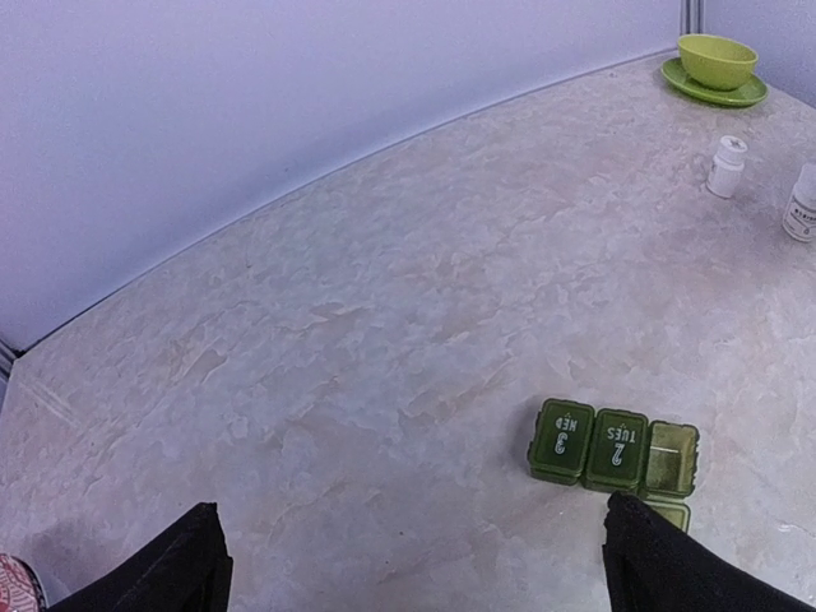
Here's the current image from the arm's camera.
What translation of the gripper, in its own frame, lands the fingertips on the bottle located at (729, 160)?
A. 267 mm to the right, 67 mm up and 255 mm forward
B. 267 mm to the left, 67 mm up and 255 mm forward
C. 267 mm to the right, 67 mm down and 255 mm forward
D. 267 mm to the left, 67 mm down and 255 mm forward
A
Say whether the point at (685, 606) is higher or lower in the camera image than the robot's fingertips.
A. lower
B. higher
A
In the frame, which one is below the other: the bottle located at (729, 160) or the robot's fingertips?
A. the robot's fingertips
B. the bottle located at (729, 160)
A
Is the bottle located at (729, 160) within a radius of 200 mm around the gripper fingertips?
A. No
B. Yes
A
